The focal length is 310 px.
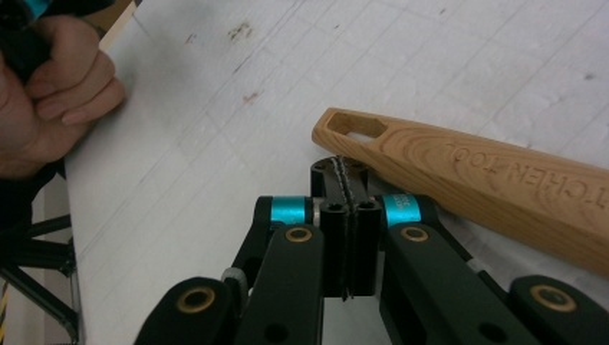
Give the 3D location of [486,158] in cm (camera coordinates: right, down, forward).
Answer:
(4.8, -0.3, 8.2)

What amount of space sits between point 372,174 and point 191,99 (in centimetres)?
13.7

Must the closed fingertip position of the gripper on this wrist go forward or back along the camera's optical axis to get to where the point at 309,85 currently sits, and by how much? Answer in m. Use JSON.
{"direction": "forward", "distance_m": 0.030}

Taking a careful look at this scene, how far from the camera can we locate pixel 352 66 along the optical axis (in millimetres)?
133

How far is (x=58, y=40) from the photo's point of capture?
185 millimetres

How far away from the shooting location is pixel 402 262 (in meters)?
0.06

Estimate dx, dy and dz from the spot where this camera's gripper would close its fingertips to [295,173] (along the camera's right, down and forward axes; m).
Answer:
(-0.013, -0.006, 0.016)

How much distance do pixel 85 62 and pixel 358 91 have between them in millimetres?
181

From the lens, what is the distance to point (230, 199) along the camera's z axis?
0.14 metres

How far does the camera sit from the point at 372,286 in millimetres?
77

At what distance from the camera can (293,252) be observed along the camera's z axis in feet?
0.20

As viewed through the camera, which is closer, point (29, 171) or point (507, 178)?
point (507, 178)

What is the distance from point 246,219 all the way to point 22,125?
0.572ft

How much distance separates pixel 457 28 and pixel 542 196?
0.07 metres

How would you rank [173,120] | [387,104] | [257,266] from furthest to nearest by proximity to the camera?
[173,120], [387,104], [257,266]

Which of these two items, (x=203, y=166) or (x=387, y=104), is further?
(x=203, y=166)

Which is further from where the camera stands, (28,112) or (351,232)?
(28,112)

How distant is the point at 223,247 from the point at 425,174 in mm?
91

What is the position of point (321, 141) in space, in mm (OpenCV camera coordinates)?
(6, -10, 106)

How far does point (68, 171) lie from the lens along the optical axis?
0.808ft

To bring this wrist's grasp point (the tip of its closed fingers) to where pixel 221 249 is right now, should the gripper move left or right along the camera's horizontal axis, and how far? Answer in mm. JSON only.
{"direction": "left", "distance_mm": 44}

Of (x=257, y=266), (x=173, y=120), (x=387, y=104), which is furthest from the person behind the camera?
(x=173, y=120)

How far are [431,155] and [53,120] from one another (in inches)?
9.91

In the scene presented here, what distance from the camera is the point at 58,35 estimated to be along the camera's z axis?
18.5 cm

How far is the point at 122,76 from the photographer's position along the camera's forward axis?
0.849ft

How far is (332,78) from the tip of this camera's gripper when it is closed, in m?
0.05

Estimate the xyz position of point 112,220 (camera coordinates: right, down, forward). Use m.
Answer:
(-0.115, 0.029, 0.187)
